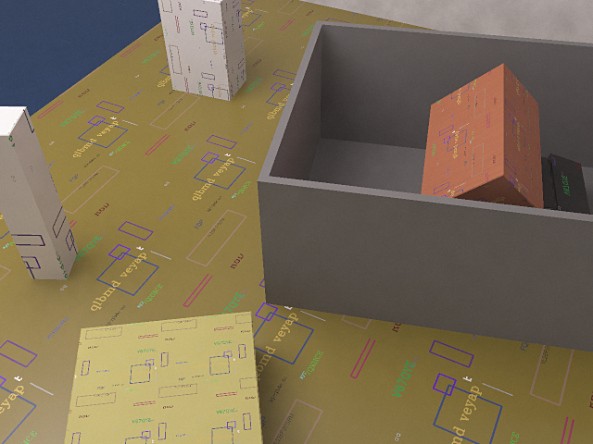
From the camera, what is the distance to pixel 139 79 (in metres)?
0.995

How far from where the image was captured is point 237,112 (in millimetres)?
927

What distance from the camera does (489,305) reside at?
0.610 metres

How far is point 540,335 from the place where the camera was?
62.5 cm

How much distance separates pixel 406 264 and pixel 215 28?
462 mm

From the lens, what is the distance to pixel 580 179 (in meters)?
0.742

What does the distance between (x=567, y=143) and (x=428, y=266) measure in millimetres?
340

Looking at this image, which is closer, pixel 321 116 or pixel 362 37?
pixel 362 37

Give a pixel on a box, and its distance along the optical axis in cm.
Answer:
[485,143], 60.0 cm

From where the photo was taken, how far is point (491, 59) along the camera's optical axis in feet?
2.457

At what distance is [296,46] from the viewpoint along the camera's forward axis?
1.061 m

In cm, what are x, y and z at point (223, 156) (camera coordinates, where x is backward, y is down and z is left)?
(-85.4, -8.7, 9.7)

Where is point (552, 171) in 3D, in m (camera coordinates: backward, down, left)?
(-0.740, -0.058, -0.296)

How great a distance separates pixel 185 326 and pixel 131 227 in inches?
8.69

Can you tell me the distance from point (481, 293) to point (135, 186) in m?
0.447

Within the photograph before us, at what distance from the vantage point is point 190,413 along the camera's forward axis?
1.708 feet

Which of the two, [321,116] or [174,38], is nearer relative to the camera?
[321,116]

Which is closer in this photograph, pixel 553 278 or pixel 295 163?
pixel 553 278
